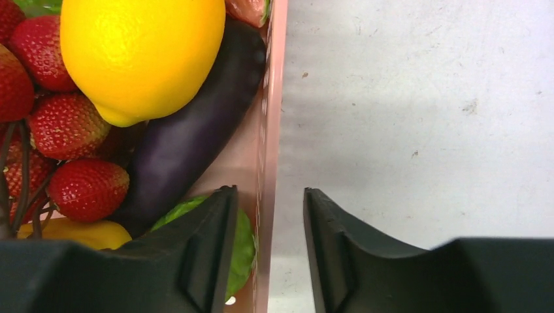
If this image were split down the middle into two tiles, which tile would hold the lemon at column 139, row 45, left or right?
left
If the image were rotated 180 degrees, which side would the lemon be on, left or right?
right
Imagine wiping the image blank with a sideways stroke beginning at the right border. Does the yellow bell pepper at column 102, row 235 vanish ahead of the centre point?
no
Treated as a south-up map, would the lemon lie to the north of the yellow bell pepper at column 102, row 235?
no
